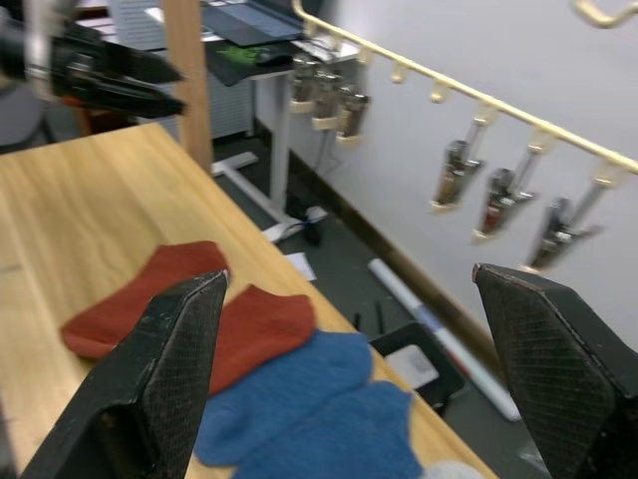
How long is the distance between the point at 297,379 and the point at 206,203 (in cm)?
27.3

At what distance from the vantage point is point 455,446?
1.067 ft

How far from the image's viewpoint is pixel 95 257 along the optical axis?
1.391 ft

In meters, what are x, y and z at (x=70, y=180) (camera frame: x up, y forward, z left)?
(0.080, 0.510, 0.332)

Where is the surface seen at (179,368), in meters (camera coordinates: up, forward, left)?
(-0.024, 0.072, 0.026)

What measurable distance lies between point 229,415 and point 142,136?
46.9 cm

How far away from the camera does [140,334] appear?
6.9 cm

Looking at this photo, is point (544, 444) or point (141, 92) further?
point (141, 92)

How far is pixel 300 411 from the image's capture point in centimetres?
32.5

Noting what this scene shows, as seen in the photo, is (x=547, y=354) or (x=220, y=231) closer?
(x=547, y=354)

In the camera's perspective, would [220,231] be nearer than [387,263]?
Yes

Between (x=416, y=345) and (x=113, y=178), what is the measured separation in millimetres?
879

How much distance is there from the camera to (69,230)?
0.449 metres

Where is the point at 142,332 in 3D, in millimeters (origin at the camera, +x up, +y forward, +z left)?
(-17, 70, 32)

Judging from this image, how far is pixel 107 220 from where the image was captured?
46.7 cm

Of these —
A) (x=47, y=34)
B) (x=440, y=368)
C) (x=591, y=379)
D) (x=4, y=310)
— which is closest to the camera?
(x=591, y=379)

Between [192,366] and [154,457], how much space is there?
0.72 inches

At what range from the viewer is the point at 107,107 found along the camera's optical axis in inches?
12.39

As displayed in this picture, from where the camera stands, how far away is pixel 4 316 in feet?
1.184

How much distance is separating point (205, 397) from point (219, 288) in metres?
0.026

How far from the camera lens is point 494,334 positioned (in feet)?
0.315

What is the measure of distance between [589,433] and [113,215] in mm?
513

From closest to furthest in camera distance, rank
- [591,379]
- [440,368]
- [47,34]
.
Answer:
1. [591,379]
2. [47,34]
3. [440,368]
